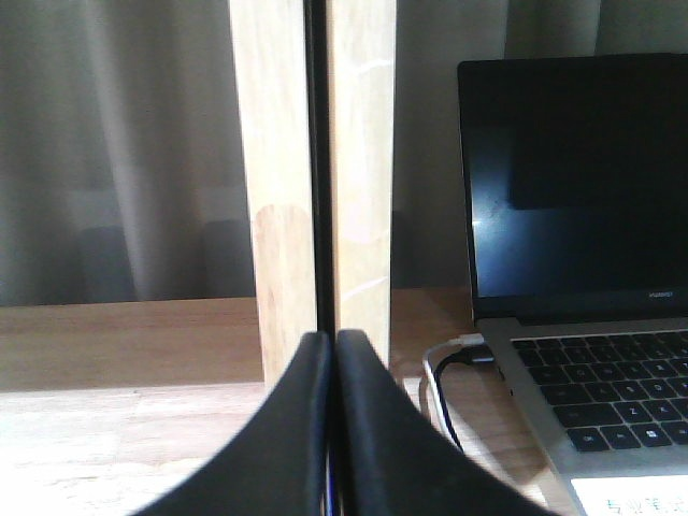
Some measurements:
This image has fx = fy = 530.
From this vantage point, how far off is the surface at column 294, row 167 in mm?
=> 156 mm
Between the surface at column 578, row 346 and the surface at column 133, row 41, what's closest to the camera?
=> the surface at column 578, row 346
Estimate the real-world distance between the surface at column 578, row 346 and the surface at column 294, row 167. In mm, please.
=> 326 mm
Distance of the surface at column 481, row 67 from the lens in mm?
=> 459 mm
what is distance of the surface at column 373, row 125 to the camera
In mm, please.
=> 157 mm
